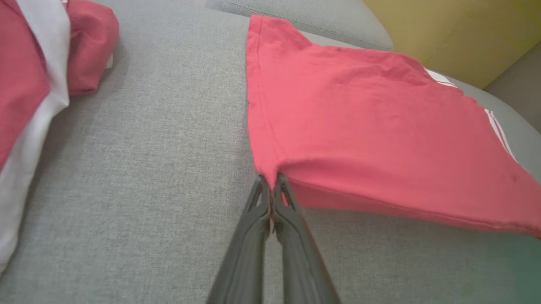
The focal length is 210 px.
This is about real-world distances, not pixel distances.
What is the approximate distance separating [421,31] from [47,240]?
2.843 ft

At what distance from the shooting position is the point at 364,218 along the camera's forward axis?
7.30 inches

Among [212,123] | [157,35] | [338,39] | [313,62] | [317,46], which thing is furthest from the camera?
[338,39]

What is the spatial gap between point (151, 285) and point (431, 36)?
81.3 centimetres

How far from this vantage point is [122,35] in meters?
0.24

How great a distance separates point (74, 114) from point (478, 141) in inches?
18.96

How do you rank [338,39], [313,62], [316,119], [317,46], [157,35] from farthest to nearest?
[338,39] → [317,46] → [313,62] → [157,35] → [316,119]

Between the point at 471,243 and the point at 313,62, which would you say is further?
the point at 313,62

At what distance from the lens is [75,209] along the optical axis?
0.14 metres

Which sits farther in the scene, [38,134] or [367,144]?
[367,144]

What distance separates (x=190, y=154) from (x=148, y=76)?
0.344 feet

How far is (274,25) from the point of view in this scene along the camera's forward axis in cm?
30.7

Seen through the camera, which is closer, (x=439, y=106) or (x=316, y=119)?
(x=316, y=119)

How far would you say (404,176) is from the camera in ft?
0.67

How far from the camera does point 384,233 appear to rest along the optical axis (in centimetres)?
18.4

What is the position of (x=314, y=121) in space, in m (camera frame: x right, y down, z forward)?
(0.045, -0.031, 0.215)

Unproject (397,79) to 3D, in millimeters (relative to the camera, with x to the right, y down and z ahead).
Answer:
(203, -116, 335)

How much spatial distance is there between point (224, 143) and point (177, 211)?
2.71 inches

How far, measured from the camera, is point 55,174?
0.466 feet

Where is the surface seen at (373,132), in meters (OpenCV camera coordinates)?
(0.117, -0.022, 0.237)

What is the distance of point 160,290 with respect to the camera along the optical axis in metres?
0.13

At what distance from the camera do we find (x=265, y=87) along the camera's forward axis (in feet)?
0.78

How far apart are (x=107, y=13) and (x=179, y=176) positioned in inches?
6.66
